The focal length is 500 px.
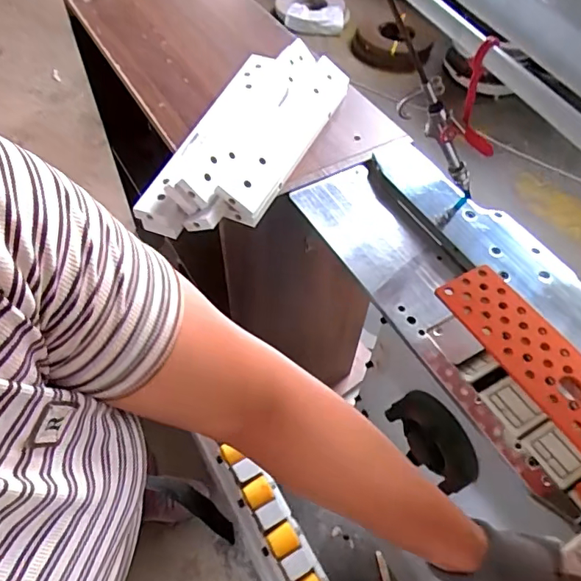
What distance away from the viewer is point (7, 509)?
0.784 ft

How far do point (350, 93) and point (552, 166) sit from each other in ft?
4.613

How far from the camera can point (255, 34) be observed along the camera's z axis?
1063mm

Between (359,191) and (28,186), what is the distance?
1.879 ft

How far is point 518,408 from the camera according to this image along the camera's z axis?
56.5 centimetres

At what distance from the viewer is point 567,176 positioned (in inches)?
74.83

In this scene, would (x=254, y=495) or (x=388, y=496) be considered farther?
(x=254, y=495)

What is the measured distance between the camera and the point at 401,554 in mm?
1211

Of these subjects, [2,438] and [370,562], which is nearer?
[2,438]

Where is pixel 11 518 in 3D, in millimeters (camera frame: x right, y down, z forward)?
(-137, 111, 245)

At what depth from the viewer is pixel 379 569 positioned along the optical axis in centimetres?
122.4

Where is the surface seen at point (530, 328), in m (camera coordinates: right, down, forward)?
(0.254, 0.040, 0.529)

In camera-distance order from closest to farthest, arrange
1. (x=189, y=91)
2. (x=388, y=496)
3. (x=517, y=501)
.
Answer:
(x=388, y=496), (x=517, y=501), (x=189, y=91)

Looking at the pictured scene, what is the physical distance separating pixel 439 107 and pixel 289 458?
41.6cm

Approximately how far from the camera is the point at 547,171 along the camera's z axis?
1.964 metres

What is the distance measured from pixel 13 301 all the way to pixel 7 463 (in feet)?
0.277

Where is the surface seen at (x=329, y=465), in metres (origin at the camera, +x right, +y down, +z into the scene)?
(0.030, 0.132, 0.377)

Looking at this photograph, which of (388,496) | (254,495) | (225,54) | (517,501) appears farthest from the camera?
(225,54)

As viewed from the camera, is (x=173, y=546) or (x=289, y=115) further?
(x=173, y=546)

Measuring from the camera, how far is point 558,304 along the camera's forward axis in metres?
0.608

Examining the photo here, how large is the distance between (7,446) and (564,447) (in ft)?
1.726

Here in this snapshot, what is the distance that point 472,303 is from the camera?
1.801 ft

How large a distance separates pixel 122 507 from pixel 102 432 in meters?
0.053
